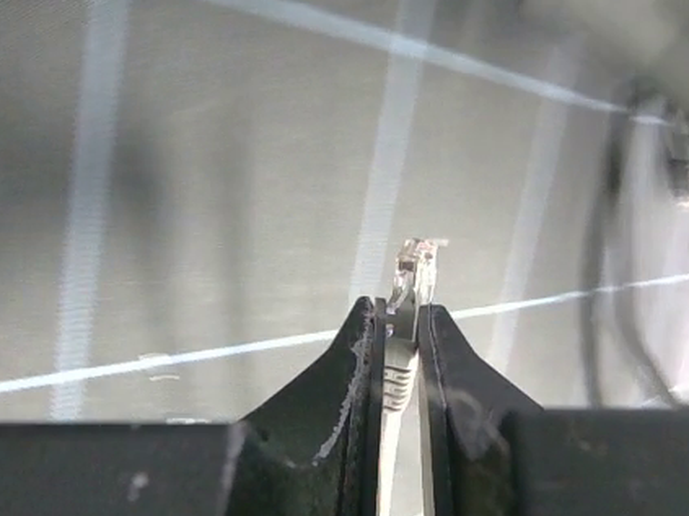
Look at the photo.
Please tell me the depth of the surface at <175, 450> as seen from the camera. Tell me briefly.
In camera coordinates, the surface at <175, 450> has a depth of 3.4 cm.

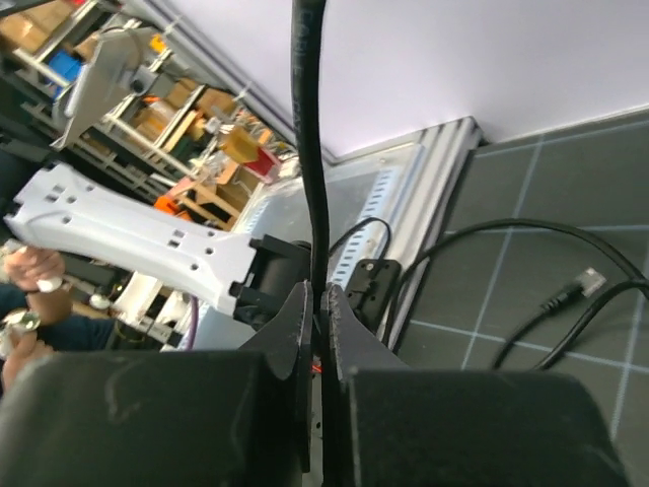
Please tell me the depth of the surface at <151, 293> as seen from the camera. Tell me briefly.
In camera coordinates, the surface at <151, 293> has a depth of 91.2 cm.

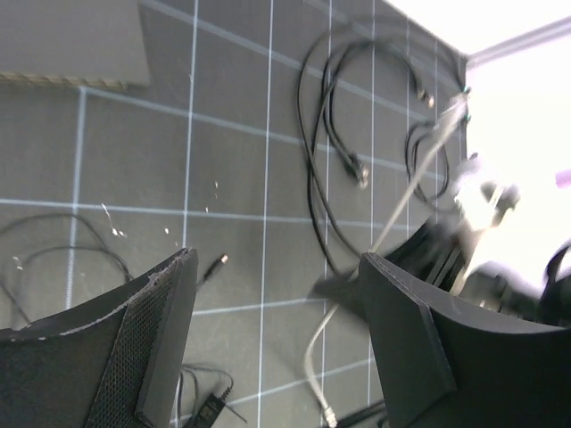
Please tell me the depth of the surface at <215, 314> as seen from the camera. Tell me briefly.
In camera coordinates, the surface at <215, 314> has a depth of 39.3 cm.

